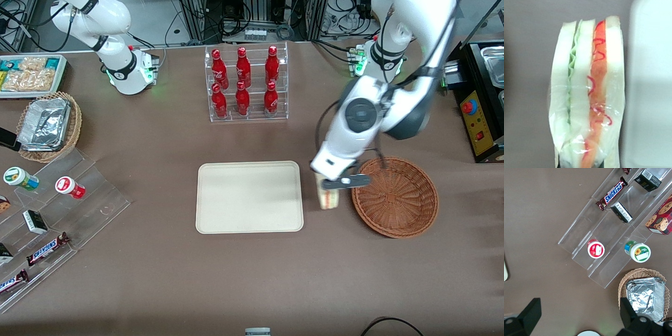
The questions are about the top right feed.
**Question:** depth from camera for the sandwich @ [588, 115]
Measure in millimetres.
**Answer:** 141

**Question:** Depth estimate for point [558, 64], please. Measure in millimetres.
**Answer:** 160

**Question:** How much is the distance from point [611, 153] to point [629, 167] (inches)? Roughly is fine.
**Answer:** 9

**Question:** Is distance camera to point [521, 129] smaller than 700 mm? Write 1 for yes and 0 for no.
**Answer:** 1

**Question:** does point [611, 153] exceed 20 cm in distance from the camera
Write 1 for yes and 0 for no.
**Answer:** 0

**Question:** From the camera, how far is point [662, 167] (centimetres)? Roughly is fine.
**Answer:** 35

